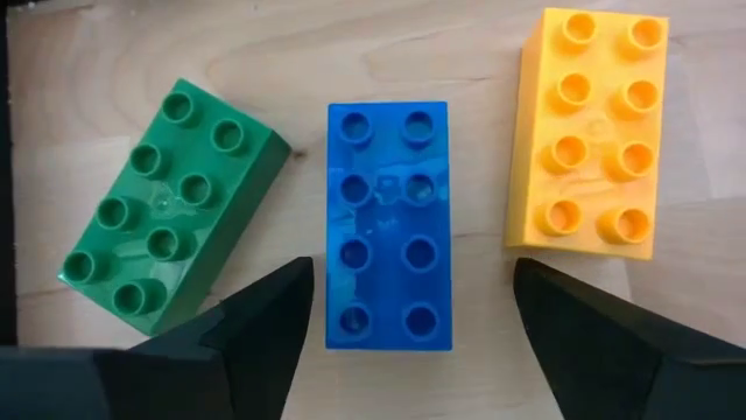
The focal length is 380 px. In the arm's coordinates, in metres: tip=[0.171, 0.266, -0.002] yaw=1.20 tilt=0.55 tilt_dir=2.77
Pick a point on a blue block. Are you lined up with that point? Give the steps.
Blue block: pixel (387, 152)
Where the gripper would land: (411, 279)
Error right in the picture ≈ -0.007 m
Error up in the picture ≈ 0.032 m
Picture right, in the arm's axes = (cos(yaw), sin(yaw)) = (cos(1.20), sin(1.20)) = (0.362, 0.932)
Picture up, in the arm's axes = (-sin(yaw), cos(yaw)) = (-0.932, 0.362)
Move = error right * picture right + error up * picture up = -0.007 * (0.362, 0.932) + 0.032 * (-0.932, 0.362) = (-0.032, 0.005) m
Goal = tip + move = (0.171, 0.266) + (-0.032, 0.005) = (0.139, 0.271) m
Length of the move = sqrt((-0.032)^2 + 0.005^2) = 0.032 m
Lined up (within 0.02 m)? 0.032 >= 0.02, so no
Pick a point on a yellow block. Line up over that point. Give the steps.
Yellow block: pixel (586, 145)
Where the gripper would land: (411, 279)
Error right in the picture ≈ 0.043 m
Error up in the picture ≈ 0.033 m
Picture right, in the arm's axes = (cos(yaw), sin(yaw)) = (cos(1.20), sin(1.20)) = (0.362, 0.932)
Picture up, in the arm's axes = (-sin(yaw), cos(yaw)) = (-0.932, 0.362)
Move = error right * picture right + error up * picture up = 0.043 * (0.362, 0.932) + 0.033 * (-0.932, 0.362) = (-0.015, 0.052) m
Goal = tip + move = (0.171, 0.266) + (-0.015, 0.052) = (0.156, 0.318) m
Length of the move = sqrt((-0.015)^2 + 0.052^2) = 0.054 m
Already lined up (within 0.02 m)? 0.054 >= 0.02, so no
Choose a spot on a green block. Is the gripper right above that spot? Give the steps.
Green block: pixel (146, 258)
Where the gripper would land: (411, 279)
Error right in the picture ≈ -0.070 m
Error up in the picture ≈ 0.005 m
Picture right, in the arm's axes = (cos(yaw), sin(yaw)) = (cos(1.20), sin(1.20)) = (0.362, 0.932)
Picture up, in the arm's axes = (-sin(yaw), cos(yaw)) = (-0.932, 0.362)
Move = error right * picture right + error up * picture up = -0.070 * (0.362, 0.932) + 0.005 * (-0.932, 0.362) = (-0.030, -0.063) m
Goal = tip + move = (0.171, 0.266) + (-0.030, -0.063) = (0.141, 0.203) m
Length of the move = sqrt((-0.030)^2 + (-0.063)^2) = 0.070 m
Lined up (within 0.02 m)? 0.070 >= 0.02, so no
